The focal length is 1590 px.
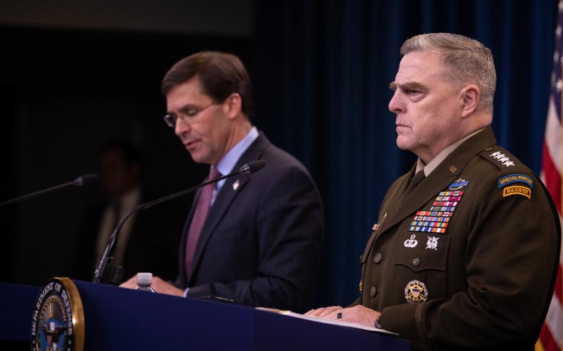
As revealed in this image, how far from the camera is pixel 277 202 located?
5.25 meters

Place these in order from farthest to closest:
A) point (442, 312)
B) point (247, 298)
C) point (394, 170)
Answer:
point (394, 170), point (247, 298), point (442, 312)

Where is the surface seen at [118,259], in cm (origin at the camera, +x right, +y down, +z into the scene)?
(-97, 50, 947)

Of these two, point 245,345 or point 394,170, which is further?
point 394,170

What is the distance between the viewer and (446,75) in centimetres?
383

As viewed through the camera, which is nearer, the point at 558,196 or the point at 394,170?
the point at 558,196

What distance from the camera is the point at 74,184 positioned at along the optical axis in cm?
494

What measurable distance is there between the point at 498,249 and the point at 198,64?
2693mm

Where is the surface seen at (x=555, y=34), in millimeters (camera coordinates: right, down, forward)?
(1017, -522, 5879)

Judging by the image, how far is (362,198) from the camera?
8862 mm

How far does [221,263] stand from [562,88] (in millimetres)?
1303

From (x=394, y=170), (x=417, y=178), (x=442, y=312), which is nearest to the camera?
(x=442, y=312)

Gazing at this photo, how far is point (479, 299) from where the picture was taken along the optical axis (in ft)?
10.7

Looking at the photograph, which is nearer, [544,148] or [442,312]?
[442,312]

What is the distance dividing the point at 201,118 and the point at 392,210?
1.79 metres

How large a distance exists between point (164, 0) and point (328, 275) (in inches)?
130

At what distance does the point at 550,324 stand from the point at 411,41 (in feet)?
5.46

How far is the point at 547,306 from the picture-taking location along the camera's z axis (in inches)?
137

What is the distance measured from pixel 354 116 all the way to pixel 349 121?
0.08 m

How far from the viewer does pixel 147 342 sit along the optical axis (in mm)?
3177

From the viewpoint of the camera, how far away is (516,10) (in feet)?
21.5

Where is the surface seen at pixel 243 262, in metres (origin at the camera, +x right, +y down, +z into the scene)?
(-0.13, 0.29, 5.26)

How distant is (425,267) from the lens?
140 inches
